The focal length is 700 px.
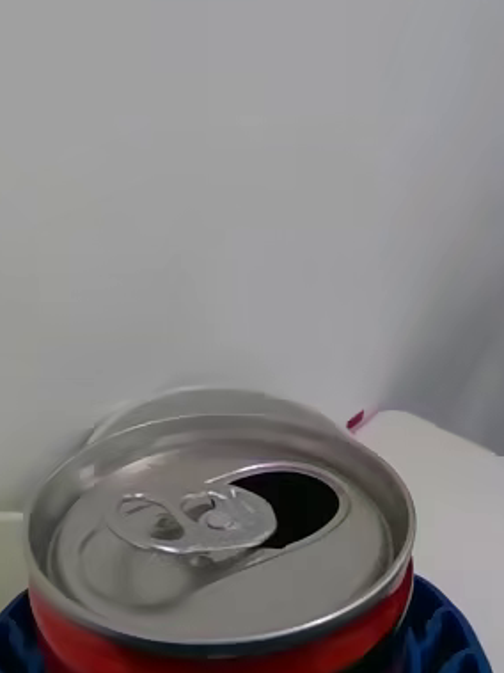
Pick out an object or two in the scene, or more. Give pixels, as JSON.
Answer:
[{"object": "can", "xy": [220, 609]}]

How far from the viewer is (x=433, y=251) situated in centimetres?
91.5

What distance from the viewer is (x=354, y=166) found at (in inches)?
26.87

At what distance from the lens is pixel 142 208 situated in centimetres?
48.1

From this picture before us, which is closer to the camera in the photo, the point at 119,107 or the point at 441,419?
the point at 119,107

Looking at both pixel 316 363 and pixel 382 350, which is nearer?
pixel 316 363

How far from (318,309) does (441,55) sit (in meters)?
0.297

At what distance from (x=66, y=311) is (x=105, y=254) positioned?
0.047 m

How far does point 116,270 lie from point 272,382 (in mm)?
268

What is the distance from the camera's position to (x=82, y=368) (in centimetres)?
48.9

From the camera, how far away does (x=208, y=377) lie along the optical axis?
2.021 feet

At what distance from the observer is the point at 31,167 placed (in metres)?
0.400

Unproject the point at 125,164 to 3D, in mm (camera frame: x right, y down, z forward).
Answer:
(-83, -113, 455)

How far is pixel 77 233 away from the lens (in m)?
0.445

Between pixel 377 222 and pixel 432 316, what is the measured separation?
0.280m

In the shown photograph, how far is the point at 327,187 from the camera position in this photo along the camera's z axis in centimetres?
65.8

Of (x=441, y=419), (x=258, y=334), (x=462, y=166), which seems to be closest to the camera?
(x=258, y=334)

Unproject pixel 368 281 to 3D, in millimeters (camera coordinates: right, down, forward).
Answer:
(132, -63, 798)
